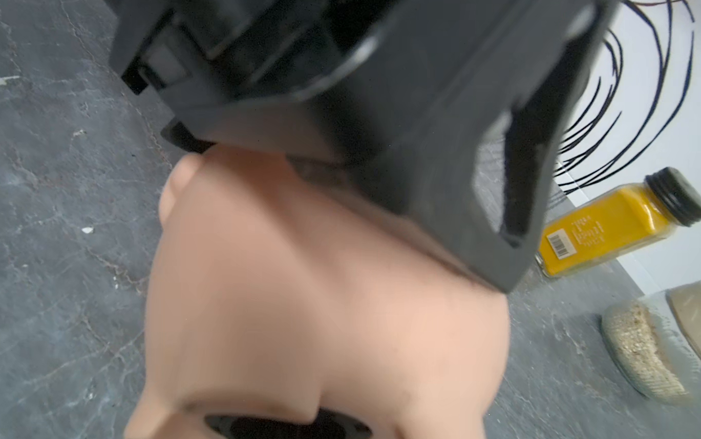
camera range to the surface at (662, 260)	50.6 cm.
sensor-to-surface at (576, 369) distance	30.4 cm.
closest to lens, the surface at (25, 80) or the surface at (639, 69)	The surface at (25, 80).
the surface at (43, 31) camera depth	15.7 cm.
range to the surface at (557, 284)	36.1 cm.
